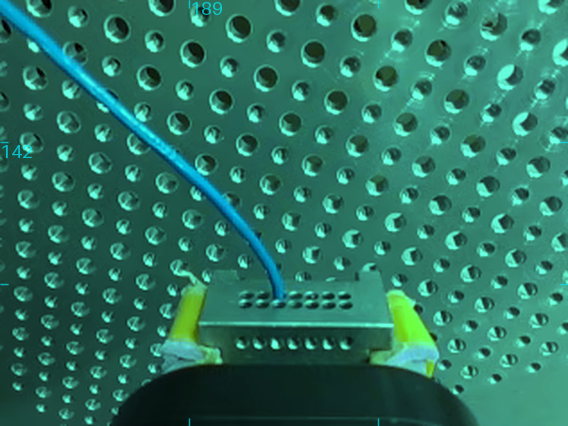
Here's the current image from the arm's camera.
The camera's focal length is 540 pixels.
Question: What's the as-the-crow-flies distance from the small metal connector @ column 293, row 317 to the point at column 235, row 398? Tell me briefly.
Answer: roughly 0.033 m

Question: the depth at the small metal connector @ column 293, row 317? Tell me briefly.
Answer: 0.112 m or so.

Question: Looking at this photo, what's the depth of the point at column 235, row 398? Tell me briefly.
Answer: Estimated at 0.081 m.

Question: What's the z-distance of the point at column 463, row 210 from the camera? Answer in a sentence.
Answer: I'd estimate 0.229 m.

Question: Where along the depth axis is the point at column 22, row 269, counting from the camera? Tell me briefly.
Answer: Close to 0.264 m.

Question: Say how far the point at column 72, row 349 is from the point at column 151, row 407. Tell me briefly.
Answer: Just about 0.230 m.

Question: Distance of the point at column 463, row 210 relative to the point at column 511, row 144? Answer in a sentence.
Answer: I'd say 0.033 m.

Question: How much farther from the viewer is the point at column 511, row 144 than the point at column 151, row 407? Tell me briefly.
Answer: By about 0.129 m.

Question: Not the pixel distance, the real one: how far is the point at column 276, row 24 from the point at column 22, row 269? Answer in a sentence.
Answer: They're about 0.171 m apart.

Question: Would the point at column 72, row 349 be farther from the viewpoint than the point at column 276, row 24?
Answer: Yes

